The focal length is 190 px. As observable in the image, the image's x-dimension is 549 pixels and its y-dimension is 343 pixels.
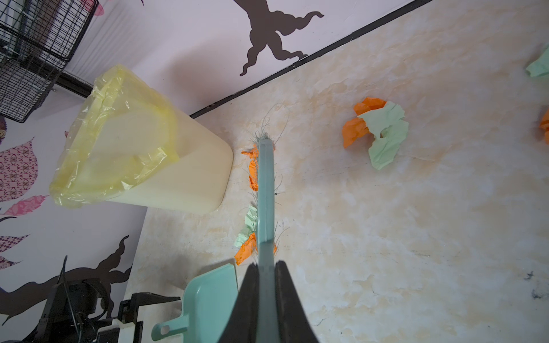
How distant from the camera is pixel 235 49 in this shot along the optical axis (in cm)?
50.0

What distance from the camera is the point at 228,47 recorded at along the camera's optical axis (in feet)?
1.631

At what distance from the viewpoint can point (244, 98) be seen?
55.7 centimetres

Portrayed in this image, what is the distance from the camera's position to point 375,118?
0.916 feet

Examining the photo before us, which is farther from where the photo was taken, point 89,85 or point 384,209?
point 89,85

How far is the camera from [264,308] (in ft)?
0.234

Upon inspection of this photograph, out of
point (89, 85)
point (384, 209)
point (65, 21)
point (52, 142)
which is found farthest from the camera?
point (89, 85)

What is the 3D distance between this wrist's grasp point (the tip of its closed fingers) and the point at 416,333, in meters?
0.247

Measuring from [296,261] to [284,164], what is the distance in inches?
6.73

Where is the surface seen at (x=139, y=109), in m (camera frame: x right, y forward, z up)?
(-0.201, 0.306, 0.080)

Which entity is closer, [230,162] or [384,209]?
[384,209]

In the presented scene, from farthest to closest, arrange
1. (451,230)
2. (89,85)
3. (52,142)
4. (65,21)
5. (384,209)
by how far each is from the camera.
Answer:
(89,85) → (52,142) → (65,21) → (384,209) → (451,230)

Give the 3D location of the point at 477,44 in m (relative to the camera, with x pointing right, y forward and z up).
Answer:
(0.299, 0.273, 0.157)

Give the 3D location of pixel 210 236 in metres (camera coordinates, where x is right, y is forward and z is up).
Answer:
(-0.133, 0.456, -0.163)

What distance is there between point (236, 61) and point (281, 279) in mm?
552

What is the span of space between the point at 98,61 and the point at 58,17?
0.130 meters

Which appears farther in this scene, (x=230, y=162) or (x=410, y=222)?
(x=230, y=162)

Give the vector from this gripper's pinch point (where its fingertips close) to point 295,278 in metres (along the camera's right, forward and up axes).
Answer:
(0.048, 0.218, -0.125)

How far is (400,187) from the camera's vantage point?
0.270 m

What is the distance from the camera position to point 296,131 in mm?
409

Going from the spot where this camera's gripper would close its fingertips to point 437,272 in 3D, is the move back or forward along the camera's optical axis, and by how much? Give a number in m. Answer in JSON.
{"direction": "forward", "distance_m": 0.128}

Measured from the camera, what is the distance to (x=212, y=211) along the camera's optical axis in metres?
0.479

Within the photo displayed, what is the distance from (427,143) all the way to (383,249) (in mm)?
151

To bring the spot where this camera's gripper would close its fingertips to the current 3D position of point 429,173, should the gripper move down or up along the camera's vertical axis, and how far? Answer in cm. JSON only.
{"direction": "up", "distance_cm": 3.8}

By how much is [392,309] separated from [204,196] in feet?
1.187

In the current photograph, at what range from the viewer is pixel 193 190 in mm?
400

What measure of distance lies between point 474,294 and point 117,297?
0.868 m
